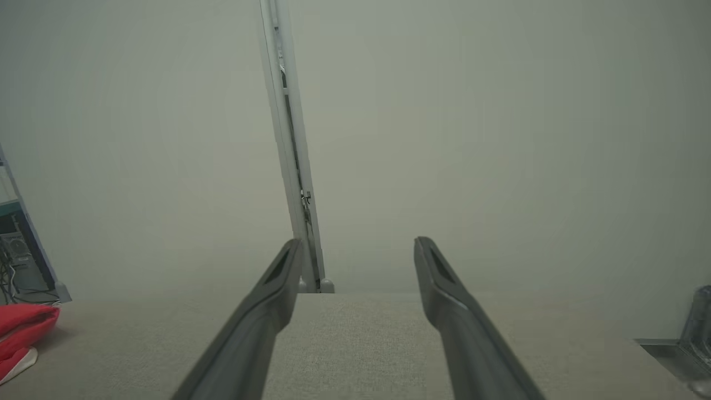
Q1. Please report the distance between the lens and the spot at pixel (416, 133). [millimeters]
A1. 613 millimetres

Q2. Work out how far the spot at pixel (400, 143) is from the camera's viewpoint. [millimeters]
A2. 625 millimetres

Q3. How far away from the viewer does the spot at pixel (374, 236) sit in millimeters?
A3. 709 millimetres

Q4. Which of the two, the spot at pixel (240, 277) or the spot at pixel (611, 132), is further from the camera?
A4. The spot at pixel (240, 277)

